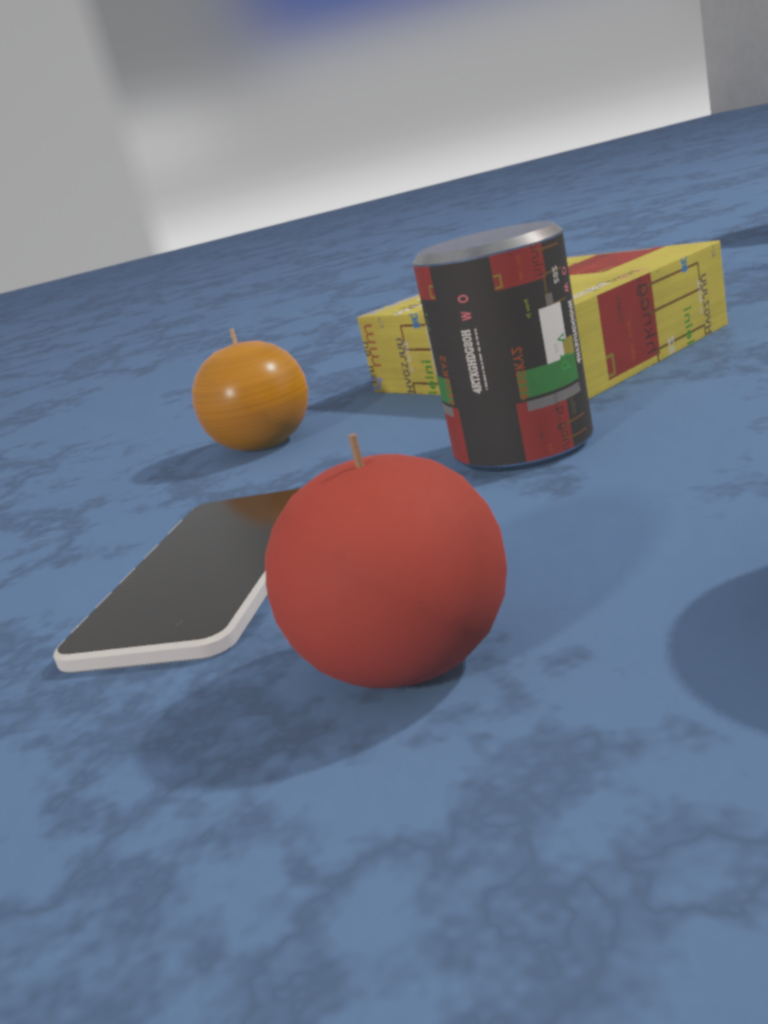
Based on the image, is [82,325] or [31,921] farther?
[82,325]

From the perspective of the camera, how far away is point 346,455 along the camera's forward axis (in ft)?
1.797

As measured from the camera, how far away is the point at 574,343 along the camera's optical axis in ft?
1.462

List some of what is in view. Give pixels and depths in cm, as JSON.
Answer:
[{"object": "can", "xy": [506, 346], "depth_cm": 42.9}]

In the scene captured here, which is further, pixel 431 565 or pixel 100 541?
pixel 100 541

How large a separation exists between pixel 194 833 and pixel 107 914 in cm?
3.0

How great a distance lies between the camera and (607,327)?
1.778 ft

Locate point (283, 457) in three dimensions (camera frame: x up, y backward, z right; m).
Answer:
(0.034, -0.575, -0.063)

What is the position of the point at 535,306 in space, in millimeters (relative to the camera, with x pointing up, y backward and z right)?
(95, -425, 70)

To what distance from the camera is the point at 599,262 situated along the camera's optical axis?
63.9 centimetres

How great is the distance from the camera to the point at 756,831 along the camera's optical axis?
0.667 feet

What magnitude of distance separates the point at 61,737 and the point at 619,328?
15.47 inches

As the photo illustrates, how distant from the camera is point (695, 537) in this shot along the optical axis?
0.343 metres

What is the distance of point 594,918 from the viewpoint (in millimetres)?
191

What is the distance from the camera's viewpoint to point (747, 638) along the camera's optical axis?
274 mm

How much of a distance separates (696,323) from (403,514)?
0.416 metres

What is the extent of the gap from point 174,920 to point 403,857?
0.057 meters

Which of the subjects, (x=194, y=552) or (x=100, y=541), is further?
(x=100, y=541)
